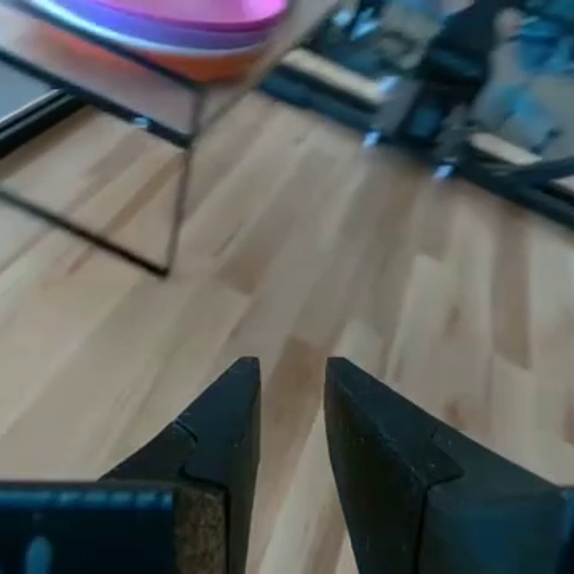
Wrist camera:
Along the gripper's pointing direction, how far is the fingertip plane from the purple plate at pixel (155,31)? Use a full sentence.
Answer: Along where the gripper points, the separation between its tips and the purple plate at pixel (155,31) is 259 mm.
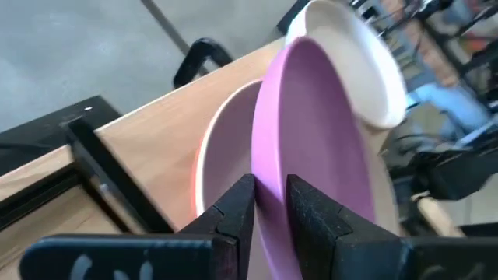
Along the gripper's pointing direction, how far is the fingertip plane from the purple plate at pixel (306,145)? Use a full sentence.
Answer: Along where the gripper points, the separation between its tips and the purple plate at pixel (306,145) is 68 mm.
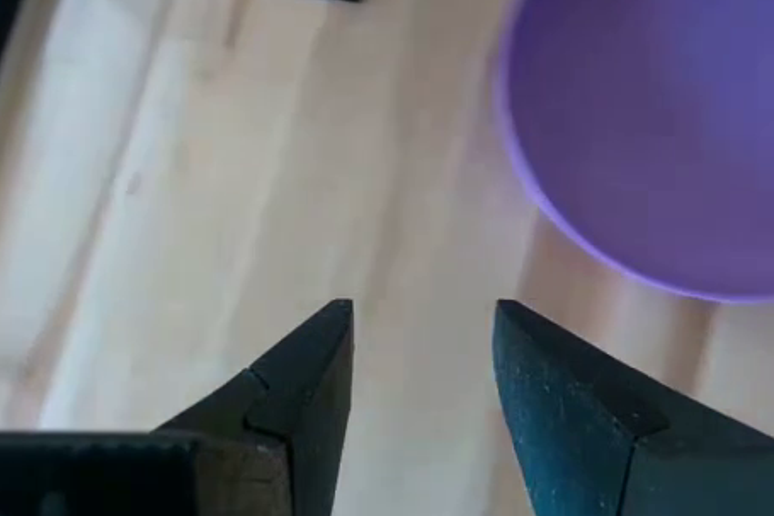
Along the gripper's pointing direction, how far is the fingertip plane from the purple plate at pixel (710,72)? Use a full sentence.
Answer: Along where the gripper points, the separation between its tips and the purple plate at pixel (710,72) is 176 mm.
